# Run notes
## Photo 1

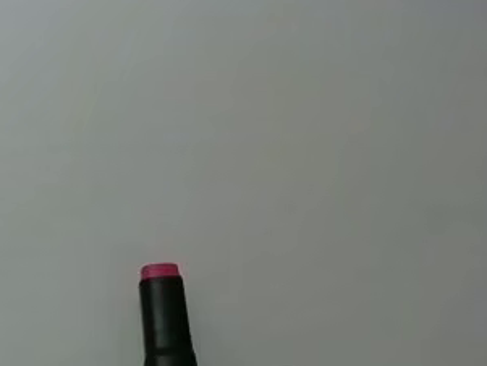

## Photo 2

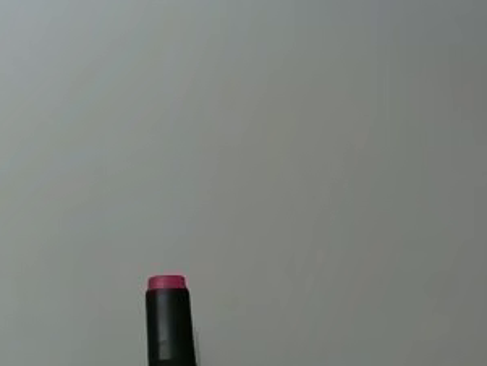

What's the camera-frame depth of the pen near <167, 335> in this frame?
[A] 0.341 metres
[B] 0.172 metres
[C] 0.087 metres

[B]

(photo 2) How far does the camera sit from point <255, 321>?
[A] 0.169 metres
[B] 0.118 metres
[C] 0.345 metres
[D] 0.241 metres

[D]

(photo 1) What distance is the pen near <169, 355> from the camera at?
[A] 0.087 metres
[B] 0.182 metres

[B]

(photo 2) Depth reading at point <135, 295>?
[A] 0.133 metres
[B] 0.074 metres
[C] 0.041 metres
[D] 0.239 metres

[D]

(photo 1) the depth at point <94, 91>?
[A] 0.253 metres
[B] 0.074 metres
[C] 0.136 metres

[A]

